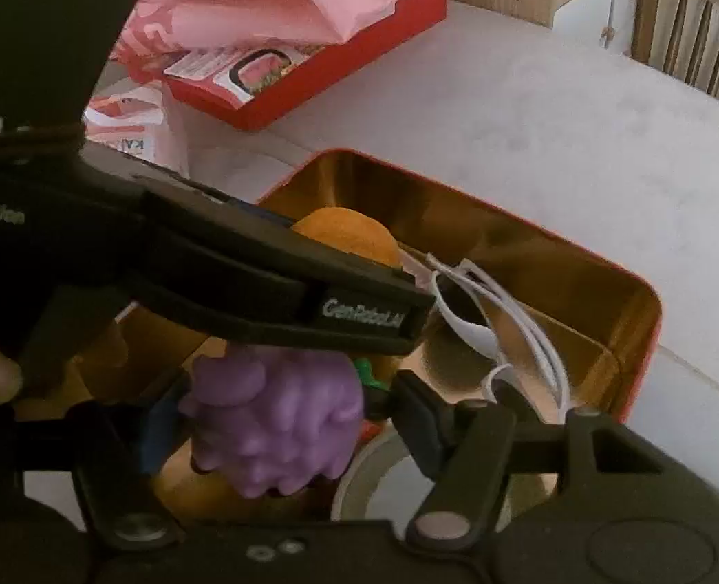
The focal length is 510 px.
Operator: checking depth order, point (601, 196) or point (352, 510) nearer the camera?
(a) point (601, 196)
(b) point (352, 510)
Robot: (b)
Operator: Going by depth from the camera, is point (305, 166) the nearer one relative to point (345, 322)?
(a) Yes
(b) No
Robot: (b)
Operator: How far are point (219, 69) and point (345, 322) from each other?
(a) 42.8 cm
(b) 20.2 cm
Robot: (b)
